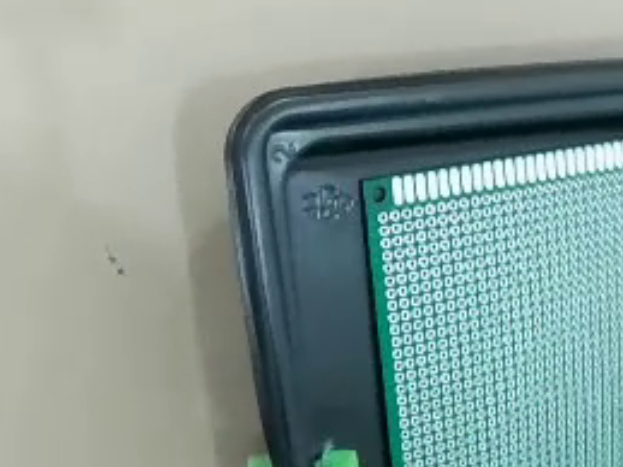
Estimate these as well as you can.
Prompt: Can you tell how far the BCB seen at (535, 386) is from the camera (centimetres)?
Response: roughly 17.7 centimetres

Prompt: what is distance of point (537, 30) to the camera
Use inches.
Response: roughly 6.8 inches

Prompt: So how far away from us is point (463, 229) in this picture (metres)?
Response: roughly 0.165 metres

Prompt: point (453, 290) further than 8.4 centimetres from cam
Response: yes

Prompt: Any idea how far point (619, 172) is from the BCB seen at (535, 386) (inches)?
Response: roughly 1.9 inches

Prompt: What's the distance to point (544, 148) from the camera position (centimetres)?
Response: roughly 16.8 centimetres

